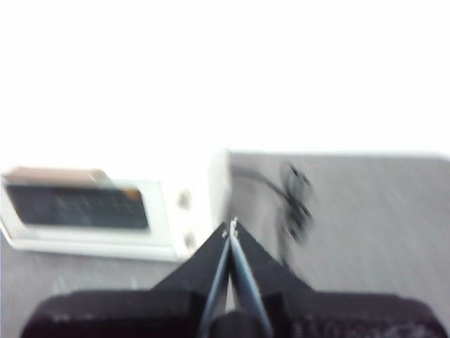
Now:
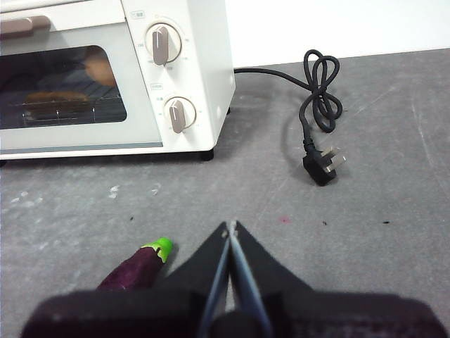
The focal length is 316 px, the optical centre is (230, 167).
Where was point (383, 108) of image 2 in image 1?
[340, 218]
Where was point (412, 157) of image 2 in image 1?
[353, 275]
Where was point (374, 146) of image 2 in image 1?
[328, 260]
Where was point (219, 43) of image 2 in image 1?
[221, 171]
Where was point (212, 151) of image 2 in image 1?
hidden
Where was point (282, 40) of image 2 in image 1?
[268, 135]
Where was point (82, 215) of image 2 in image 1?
hidden
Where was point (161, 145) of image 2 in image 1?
[172, 250]
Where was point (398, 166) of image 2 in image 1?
[342, 283]
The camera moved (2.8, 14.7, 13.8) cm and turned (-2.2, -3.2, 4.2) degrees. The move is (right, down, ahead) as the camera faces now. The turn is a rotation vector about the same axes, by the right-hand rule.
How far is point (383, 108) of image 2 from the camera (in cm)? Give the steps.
Match in image 1: (340, 218)
Lens distortion: small
Without the rotation = (340, 218) rotated by (2.2, 3.2, -4.2) degrees = (363, 198)
Parallax in y = 198 - 108 = 90 px
Pixels from centre = 198 - 167 = 31 px
Depth = (focal length · move down - pixels from centre · move ahead) / parallax = (316 · 14.7 - 31 · 13.8) / 90 = (4645.2 - 427.8) / 90 = 4217.4 / 90 = 46.9 cm
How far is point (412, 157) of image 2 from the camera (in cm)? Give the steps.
Match in image 1: (353, 275)
Lens distortion: small
Without the rotation = (353, 275) rotated by (2.2, 3.2, -4.2) degrees = (379, 254)
Parallax in y = 254 - 157 = 97 px
Pixels from centre = 254 - 167 = 87 px
Depth = (focal length · move down - pixels from centre · move ahead) / parallax = (316 · 14.7 - 87 · 13.8) / 97 = (4645.2 - 1200.6) / 97 = 3444.6 / 97 = 35.5 cm
